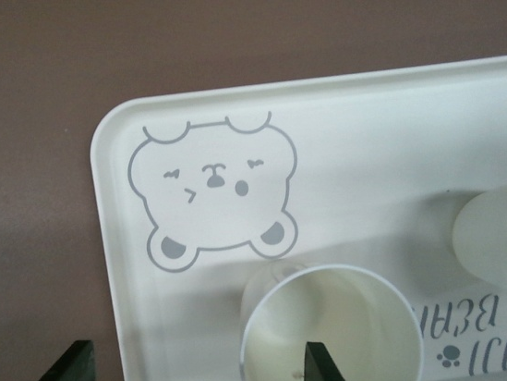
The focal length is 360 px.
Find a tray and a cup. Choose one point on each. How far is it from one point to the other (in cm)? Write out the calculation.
Tray: pixel (355, 170), depth ≈ 22.4 cm
Cup: pixel (484, 224), depth ≈ 20.2 cm
Difference across the image ≈ 7.4 cm
Depth difference = 22.4 − 20.2 = 2.2 cm
Distance = √(difference across the image² + depth difference²) = √(7.4² + 2.2²) = 7.7 cm
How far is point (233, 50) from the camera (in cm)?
21.9
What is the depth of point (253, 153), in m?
0.220
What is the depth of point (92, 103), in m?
0.217
